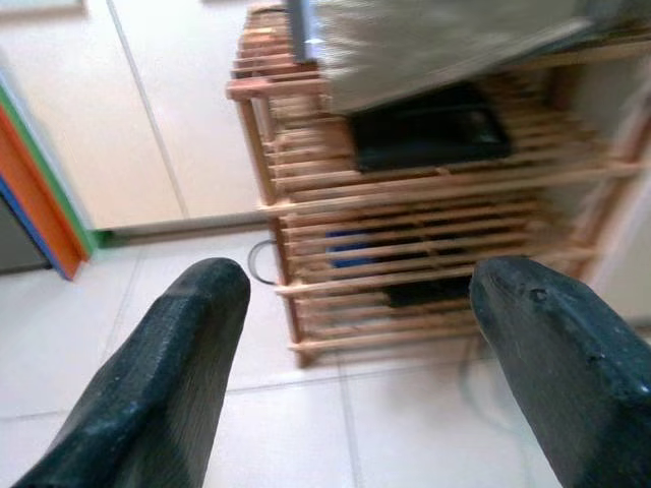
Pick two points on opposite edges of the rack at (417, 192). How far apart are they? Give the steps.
Physical size ~ 61.9 cm
Edge pixels: (258, 184), (614, 204)
Apparent size = sqrt((614 - 258)**2 + (204 - 184)**2) = 357 px
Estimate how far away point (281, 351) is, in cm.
95.1
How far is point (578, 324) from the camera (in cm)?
6.6
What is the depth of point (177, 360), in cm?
6.3
